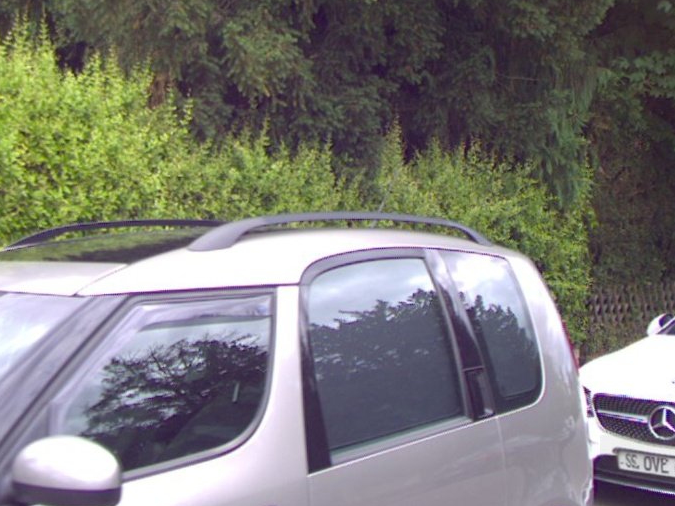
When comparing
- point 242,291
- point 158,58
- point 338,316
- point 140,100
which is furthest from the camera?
point 140,100

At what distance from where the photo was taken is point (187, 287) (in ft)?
8.36

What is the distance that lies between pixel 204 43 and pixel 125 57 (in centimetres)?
60

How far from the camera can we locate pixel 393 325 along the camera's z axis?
313 cm

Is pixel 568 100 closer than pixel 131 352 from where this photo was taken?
No

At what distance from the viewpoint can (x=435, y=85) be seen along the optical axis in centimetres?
928

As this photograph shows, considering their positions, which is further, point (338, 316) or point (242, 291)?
point (338, 316)

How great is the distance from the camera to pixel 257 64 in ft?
22.9

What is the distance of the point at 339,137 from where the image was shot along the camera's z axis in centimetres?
830

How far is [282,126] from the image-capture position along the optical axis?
7.86 metres

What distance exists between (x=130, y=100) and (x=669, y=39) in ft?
29.1

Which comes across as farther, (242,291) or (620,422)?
(620,422)

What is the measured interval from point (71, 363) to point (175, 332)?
2.76ft

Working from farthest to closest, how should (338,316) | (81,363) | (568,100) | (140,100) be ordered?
(568,100) → (140,100) → (81,363) → (338,316)

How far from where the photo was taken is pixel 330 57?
8241 millimetres

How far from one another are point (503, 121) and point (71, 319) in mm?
7893

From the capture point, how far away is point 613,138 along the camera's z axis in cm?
1158

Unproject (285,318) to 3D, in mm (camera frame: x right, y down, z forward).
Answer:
(-148, 172, 2702)

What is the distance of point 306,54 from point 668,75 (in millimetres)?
5608

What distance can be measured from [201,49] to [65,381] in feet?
16.5

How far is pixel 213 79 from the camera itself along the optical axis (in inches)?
293

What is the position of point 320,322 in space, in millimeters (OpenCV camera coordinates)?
(-58, 192, 2880)

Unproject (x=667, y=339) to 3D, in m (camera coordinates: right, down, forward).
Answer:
(2.19, 0.57, 7.14)
